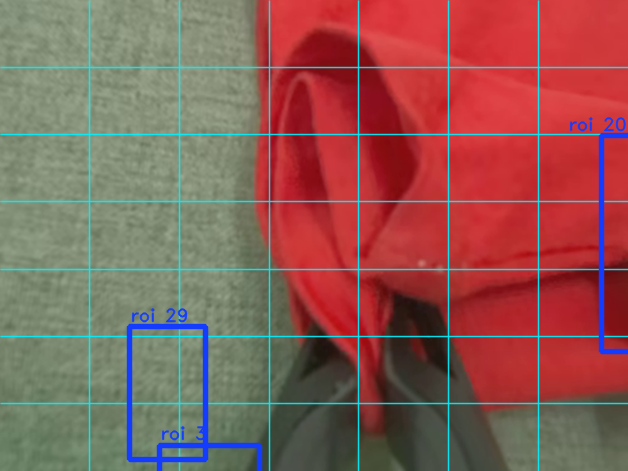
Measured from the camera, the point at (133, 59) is 11.9cm away.
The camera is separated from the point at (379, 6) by 13.3cm.
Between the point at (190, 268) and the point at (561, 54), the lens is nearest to the point at (190, 268).
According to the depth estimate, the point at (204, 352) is 9.8cm from the camera.
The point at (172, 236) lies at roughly 10.5cm from the camera.
